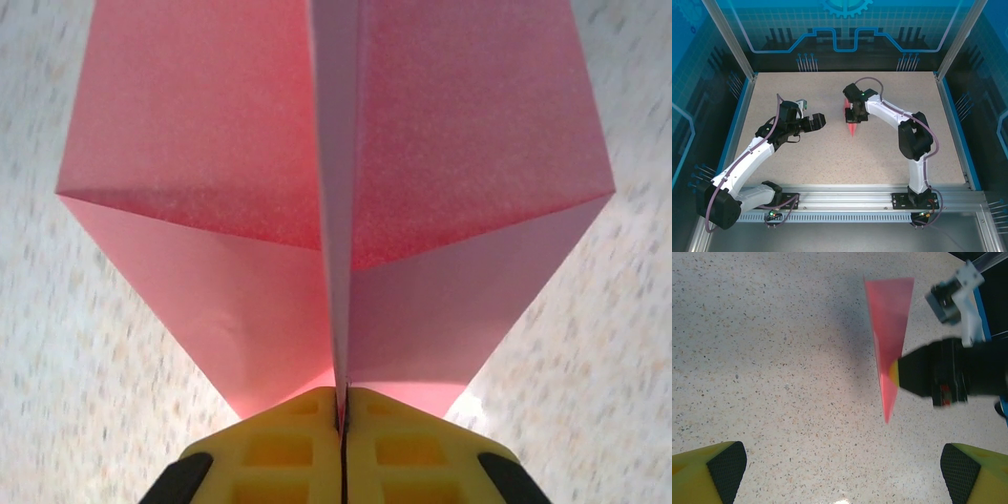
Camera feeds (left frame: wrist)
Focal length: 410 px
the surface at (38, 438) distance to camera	22 cm
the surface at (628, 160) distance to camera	14 cm
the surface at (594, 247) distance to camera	14 cm
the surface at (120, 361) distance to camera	20 cm
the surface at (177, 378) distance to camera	19 cm
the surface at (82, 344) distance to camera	20 cm
